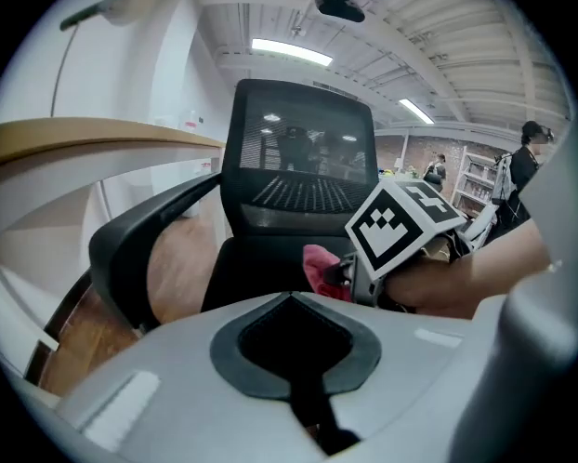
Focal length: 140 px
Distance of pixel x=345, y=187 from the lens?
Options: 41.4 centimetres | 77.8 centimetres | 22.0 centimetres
41.4 centimetres
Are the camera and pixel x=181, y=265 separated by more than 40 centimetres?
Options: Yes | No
Yes
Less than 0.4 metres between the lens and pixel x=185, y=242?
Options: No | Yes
No
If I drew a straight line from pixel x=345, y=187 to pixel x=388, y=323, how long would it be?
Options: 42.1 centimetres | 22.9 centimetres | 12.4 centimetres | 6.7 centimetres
42.1 centimetres
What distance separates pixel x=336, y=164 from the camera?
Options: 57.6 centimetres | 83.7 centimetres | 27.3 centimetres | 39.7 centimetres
39.7 centimetres
